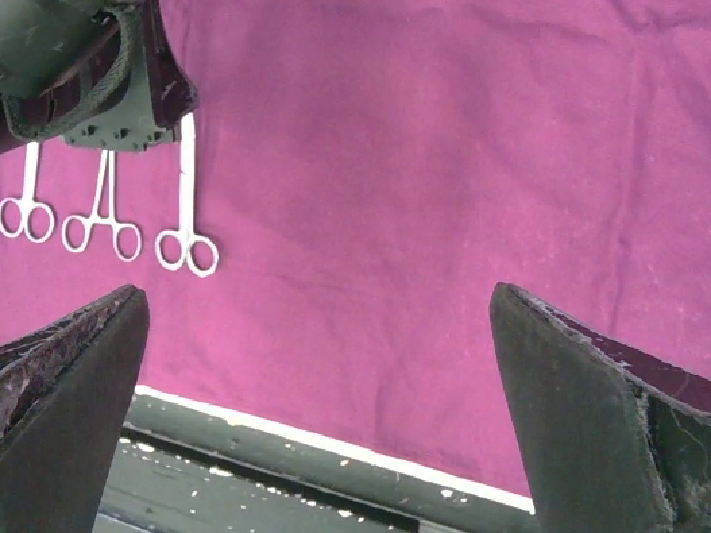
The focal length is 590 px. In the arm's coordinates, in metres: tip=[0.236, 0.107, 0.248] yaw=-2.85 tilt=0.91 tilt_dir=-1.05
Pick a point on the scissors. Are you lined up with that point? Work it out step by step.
Scissors: pixel (184, 235)
Spot straight below the gripper: (424, 250)
Gap right in the image ≈ -0.172 m
Gap up in the image ≈ 0.007 m
Image right, in the arm's axes = (cos(yaw), sin(yaw)) = (cos(-2.85), sin(-2.85)) = (-0.958, -0.287)
Image up, in the arm's axes = (-sin(yaw), cos(yaw)) = (0.287, -0.958)
Move = gap right × image right + gap up × image up = -0.172 × (-0.958, -0.287) + 0.007 × (0.287, -0.958) = (0.167, 0.043) m
New position = tip + move = (0.236, 0.107) + (0.167, 0.043) = (0.403, 0.150) m
Distance to move = √(0.167² + 0.043²) = 0.172 m
Lined up (within 0.02 m)? 0.172 ≥ 0.02, so no
